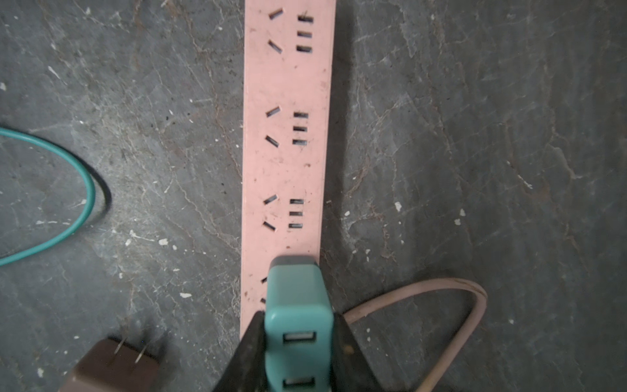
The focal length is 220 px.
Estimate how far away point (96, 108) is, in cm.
12.3
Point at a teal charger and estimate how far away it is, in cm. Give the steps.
Pixel: (299, 312)
Opposite edges: (264, 323), (333, 323)
Apparent span = 333 − 264 = 69 px
True span ≈ 2.3 cm
Distance = focal length × true span / apparent span = 220 × 2.3 / 69 = 7.3 cm
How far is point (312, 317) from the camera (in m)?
0.075
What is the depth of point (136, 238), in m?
0.136
